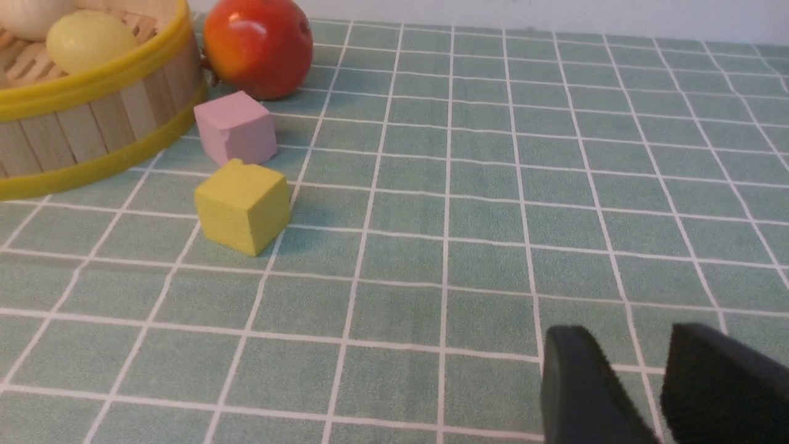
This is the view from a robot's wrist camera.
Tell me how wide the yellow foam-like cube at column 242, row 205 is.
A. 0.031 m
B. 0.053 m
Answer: B. 0.053 m
